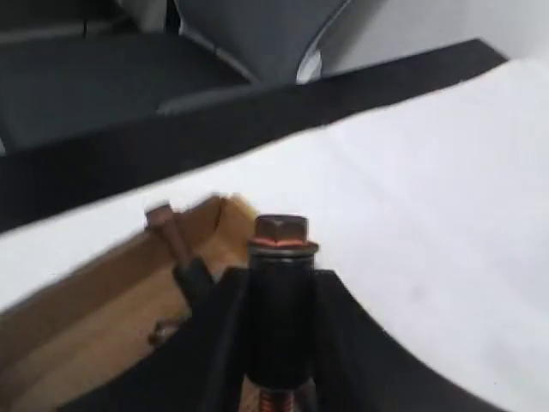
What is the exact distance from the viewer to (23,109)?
71.0 centimetres

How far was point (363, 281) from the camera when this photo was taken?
0.287 meters

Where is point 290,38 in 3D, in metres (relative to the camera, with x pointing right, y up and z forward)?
(0.025, 0.247, 0.701)

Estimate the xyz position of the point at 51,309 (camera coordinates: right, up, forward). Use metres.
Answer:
(-0.107, -0.058, 0.204)

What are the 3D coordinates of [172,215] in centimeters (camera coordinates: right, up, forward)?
(-5.7, -1.5, 23.5)

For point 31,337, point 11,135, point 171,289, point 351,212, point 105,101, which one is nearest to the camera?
point 31,337

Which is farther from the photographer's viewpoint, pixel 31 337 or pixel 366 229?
pixel 366 229

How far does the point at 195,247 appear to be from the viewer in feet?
0.875

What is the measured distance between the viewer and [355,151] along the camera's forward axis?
37.9 centimetres

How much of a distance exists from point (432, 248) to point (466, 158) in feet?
0.435

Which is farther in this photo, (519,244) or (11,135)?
(11,135)

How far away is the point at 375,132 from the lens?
40.4cm

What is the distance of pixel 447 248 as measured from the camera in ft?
1.073

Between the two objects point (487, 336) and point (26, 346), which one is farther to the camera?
point (487, 336)

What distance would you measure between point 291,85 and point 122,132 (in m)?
0.176

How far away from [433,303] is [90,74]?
0.754m

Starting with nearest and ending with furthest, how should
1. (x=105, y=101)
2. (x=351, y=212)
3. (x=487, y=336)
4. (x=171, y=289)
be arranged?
(x=171, y=289)
(x=487, y=336)
(x=351, y=212)
(x=105, y=101)

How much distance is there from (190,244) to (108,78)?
0.659 m

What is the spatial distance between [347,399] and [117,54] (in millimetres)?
927

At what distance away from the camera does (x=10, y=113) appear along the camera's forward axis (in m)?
0.697

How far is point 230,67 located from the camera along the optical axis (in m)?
0.936

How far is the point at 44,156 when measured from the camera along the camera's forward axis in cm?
29.8

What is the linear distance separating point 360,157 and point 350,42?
1.687 feet
